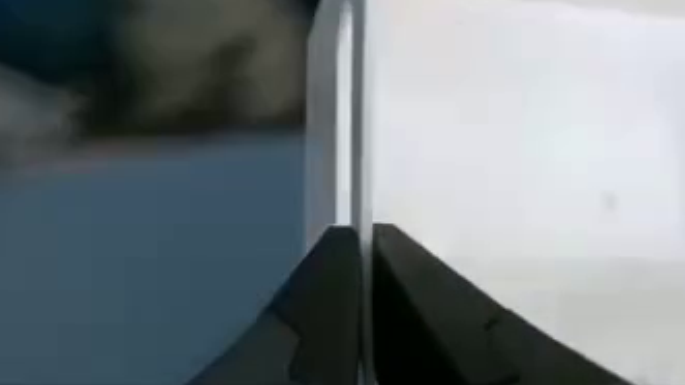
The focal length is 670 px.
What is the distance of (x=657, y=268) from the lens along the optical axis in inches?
7.26

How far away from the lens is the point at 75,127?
313 millimetres

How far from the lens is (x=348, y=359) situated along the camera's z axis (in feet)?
0.215

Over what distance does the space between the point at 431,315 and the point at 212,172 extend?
276 mm

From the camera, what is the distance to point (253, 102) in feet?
1.153

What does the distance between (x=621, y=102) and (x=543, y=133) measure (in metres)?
0.027

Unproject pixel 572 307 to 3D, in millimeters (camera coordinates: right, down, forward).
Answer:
(57, 28, 175)

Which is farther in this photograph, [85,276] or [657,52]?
[85,276]

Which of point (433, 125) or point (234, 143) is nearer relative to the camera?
point (433, 125)

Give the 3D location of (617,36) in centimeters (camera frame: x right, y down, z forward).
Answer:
(7.7, -4.4, 19.2)

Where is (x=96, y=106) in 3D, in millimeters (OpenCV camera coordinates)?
(-122, -42, 319)

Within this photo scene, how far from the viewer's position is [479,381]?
0.204 ft

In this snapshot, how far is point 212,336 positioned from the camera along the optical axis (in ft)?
1.000

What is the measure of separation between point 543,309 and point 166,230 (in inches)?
7.90

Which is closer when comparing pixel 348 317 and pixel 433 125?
pixel 348 317

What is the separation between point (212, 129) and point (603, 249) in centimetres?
21.7

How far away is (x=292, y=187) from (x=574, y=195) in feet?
0.621

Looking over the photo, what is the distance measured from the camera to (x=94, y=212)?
0.312m

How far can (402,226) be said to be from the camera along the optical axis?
164 mm

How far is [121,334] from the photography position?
11.50 inches

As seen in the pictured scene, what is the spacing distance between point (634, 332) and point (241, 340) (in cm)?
14.0

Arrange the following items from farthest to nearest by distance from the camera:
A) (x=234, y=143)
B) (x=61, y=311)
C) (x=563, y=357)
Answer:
1. (x=234, y=143)
2. (x=61, y=311)
3. (x=563, y=357)

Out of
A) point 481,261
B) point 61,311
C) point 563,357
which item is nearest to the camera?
point 563,357
